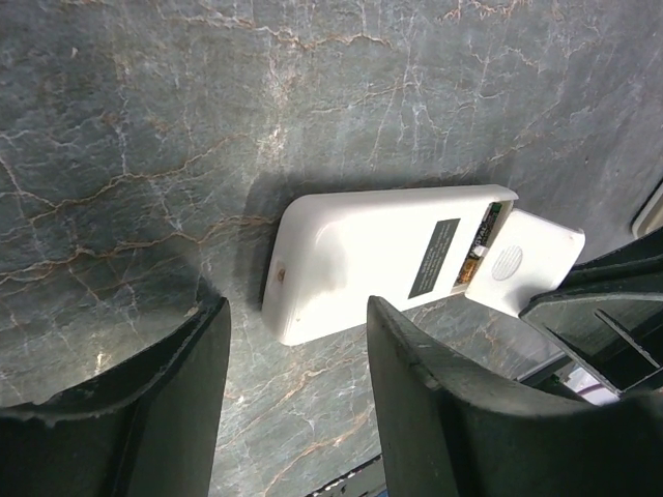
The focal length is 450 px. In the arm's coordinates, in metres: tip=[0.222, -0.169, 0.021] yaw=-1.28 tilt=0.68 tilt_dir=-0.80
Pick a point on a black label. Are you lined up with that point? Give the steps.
Black label: pixel (445, 227)
Going straight down, the gripper lands at: (296, 305)
Error right in the picture: about 0.072 m
Error up in the picture: about 0.007 m
Picture right, in the arm's axes = (cos(yaw), sin(yaw)) = (cos(-1.28), sin(-1.28)) = (0.287, -0.958)
Picture up, in the arm's axes = (-sin(yaw), cos(yaw)) = (0.958, 0.287)
Move = error right * picture right + error up * picture up = 0.072 * (0.287, -0.958) + 0.007 * (0.958, 0.287) = (0.027, -0.067) m
Goal = tip + move = (0.222, -0.169) + (0.027, -0.067) = (0.249, -0.236) m
Length of the move = sqrt(0.027^2 + (-0.067)^2) = 0.072 m
Lined up (within 0.02 m)? 0.072 >= 0.02, so no
